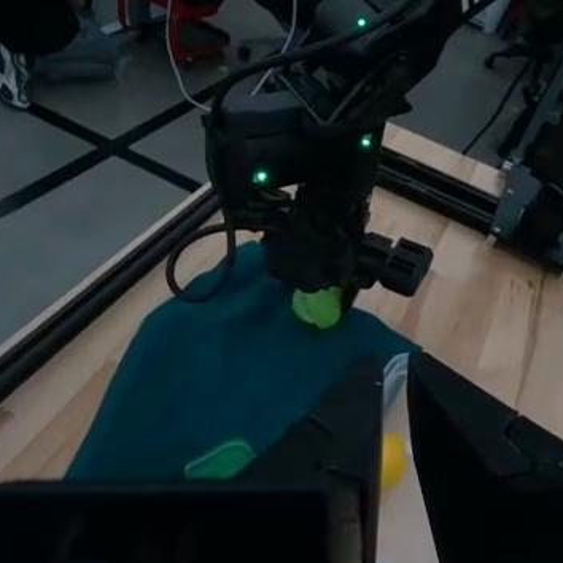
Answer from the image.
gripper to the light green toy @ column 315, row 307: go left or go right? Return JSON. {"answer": "left"}
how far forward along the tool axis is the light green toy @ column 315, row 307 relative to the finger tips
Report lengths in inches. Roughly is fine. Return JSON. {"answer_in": 14}
